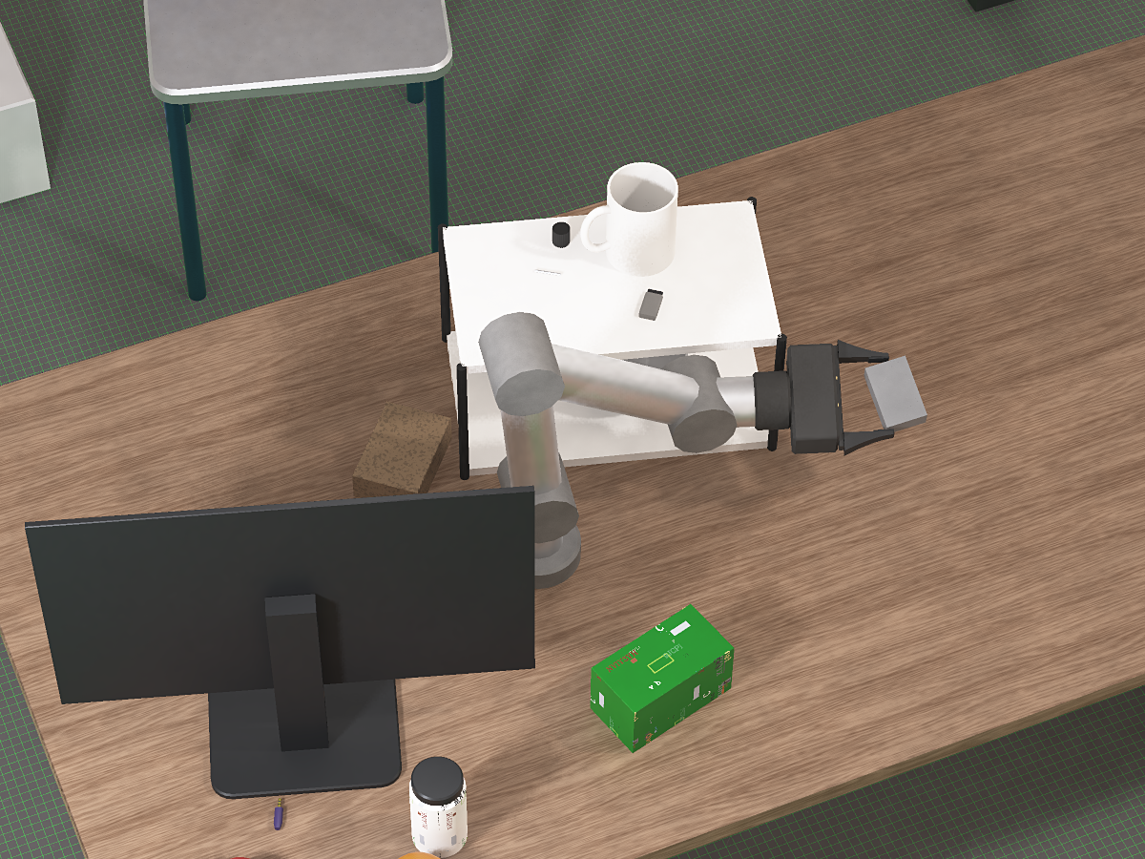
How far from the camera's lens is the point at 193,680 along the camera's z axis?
3616mm

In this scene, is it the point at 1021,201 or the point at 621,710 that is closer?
the point at 621,710

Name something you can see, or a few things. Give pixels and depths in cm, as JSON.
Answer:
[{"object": "monitor", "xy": [291, 620], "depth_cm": 350.0}]

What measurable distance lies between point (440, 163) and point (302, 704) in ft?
4.461

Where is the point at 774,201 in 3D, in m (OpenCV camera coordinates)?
(0.269, -0.303, 4.261)

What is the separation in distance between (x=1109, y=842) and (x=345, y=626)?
1.304 m

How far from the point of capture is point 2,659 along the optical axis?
4.525 meters

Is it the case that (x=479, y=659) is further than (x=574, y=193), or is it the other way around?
(x=574, y=193)

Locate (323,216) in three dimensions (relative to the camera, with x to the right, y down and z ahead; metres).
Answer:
(-0.393, -0.338, 5.060)

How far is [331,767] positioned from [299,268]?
1.461m

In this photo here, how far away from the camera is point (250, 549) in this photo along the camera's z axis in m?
3.436

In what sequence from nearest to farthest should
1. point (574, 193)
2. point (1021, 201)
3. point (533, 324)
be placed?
point (533, 324), point (1021, 201), point (574, 193)

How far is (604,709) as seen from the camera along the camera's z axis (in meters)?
3.717

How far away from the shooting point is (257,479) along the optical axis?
12.996 feet

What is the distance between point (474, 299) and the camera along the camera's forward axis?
12.690ft

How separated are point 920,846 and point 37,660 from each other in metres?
1.272

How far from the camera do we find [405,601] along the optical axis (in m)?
3.538

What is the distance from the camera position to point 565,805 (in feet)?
12.038
